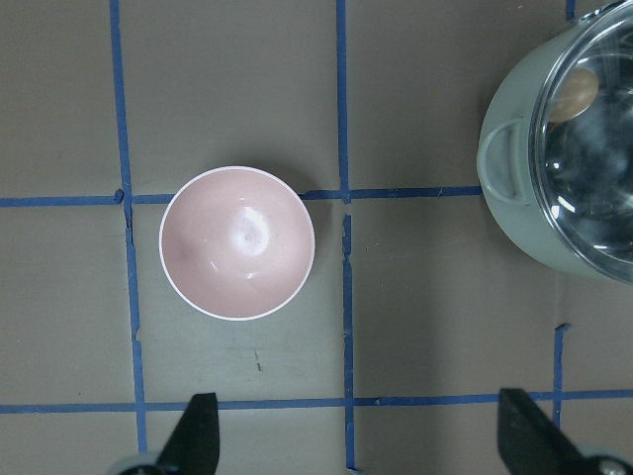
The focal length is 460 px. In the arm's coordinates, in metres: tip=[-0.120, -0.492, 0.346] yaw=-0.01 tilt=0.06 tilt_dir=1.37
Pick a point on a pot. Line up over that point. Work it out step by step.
Pot: at (555, 157)
Where the gripper would land: (329, 274)
Offset right in the picture ≈ 0.229 m
Offset up in the picture ≈ 0.119 m
Picture right, in the arm's axes = (cos(yaw), sin(yaw)) = (cos(-0.01), sin(-0.01)) = (1.000, -0.010)
Picture up, in the arm's axes = (-sin(yaw), cos(yaw)) = (0.010, 1.000)
Move = offset right · picture right + offset up · picture up = 0.229 · (1.000, -0.010) + 0.119 · (0.010, 1.000) = (0.230, 0.117) m
New position = tip + move = (-0.120, -0.492) + (0.230, 0.117) = (0.110, -0.375) m
Distance to move = √(0.230² + 0.117²) = 0.258 m
Lined up already (within 0.02 m)? 0.258 ≥ 0.02, so no
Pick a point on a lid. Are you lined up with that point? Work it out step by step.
Lid: at (581, 141)
Where the gripper would land: (329, 274)
Offset right in the picture ≈ 0.255 m
Offset up in the picture ≈ 0.136 m
Picture right, in the arm's axes = (cos(yaw), sin(yaw)) = (cos(-0.01), sin(-0.01)) = (1.000, -0.010)
Picture up, in the arm's axes = (-sin(yaw), cos(yaw)) = (0.010, 1.000)
Move = offset right · picture right + offset up · picture up = 0.255 · (1.000, -0.010) + 0.136 · (0.010, 1.000) = (0.256, 0.133) m
New position = tip + move = (-0.120, -0.492) + (0.256, 0.133) = (0.136, -0.359) m
Distance to move = √(0.256² + 0.133²) = 0.288 m
Lined up (within 0.02 m)? 0.288 ≥ 0.02, so no
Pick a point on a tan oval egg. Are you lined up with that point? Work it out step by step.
Tan oval egg: at (577, 93)
Where the gripper would land: (329, 274)
Offset right in the picture ≈ 0.230 m
Offset up in the picture ≈ 0.174 m
Picture right, in the arm's axes = (cos(yaw), sin(yaw)) = (cos(-0.01), sin(-0.01)) = (1.000, -0.010)
Picture up, in the arm's axes = (-sin(yaw), cos(yaw)) = (0.010, 1.000)
Move = offset right · picture right + offset up · picture up = 0.230 · (1.000, -0.010) + 0.174 · (0.010, 1.000) = (0.232, 0.172) m
New position = tip + move = (-0.120, -0.492) + (0.232, 0.172) = (0.112, -0.320) m
Distance to move = √(0.232² + 0.172²) = 0.289 m
Lined up (within 0.02 m)? 0.289 ≥ 0.02, so no
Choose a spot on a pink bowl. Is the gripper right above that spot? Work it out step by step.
Pink bowl: at (235, 239)
Where the gripper would land: (329, 274)
Offset right in the picture ≈ -0.101 m
Offset up in the picture ≈ 0.041 m
Picture right, in the arm's axes = (cos(yaw), sin(yaw)) = (cos(-0.01), sin(-0.01)) = (1.000, -0.010)
Picture up, in the arm's axes = (-sin(yaw), cos(yaw)) = (0.010, 1.000)
Move = offset right · picture right + offset up · picture up = -0.101 · (1.000, -0.010) + 0.041 · (0.010, 1.000) = (-0.101, 0.042) m
New position = tip + move = (-0.120, -0.492) + (-0.101, 0.042) = (-0.221, -0.450) m
Distance to move = √((-0.101)² + 0.042²) = 0.109 m
Lined up (within 0.02 m)? 0.109 ≥ 0.02, so no
